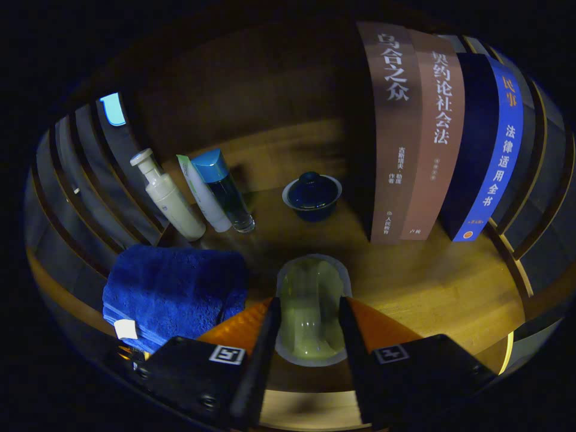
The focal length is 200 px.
Prompt: Guess how far the surface at [154, 144] is from the lens.
(A) 468 millimetres (B) 288 millimetres
Response: B

Prompt: What is the depth value of the surface at [256, 207]?
(A) 2077 millimetres (B) 1115 millimetres (C) 321 millimetres (D) 598 millimetres
Response: C

Prompt: Of the surface at [277, 188] and the surface at [338, 212], which is a longer way from the camera?
(A) the surface at [277, 188] (B) the surface at [338, 212]
Response: A

Prompt: I wonder if the surface at [297, 211] is further away from the camera than the surface at [349, 315].
(A) No (B) Yes
Response: B

Prompt: From where this photo was taken, how far away is the surface at [183, 315]?
(A) 135 millimetres (B) 94 millimetres
Response: A

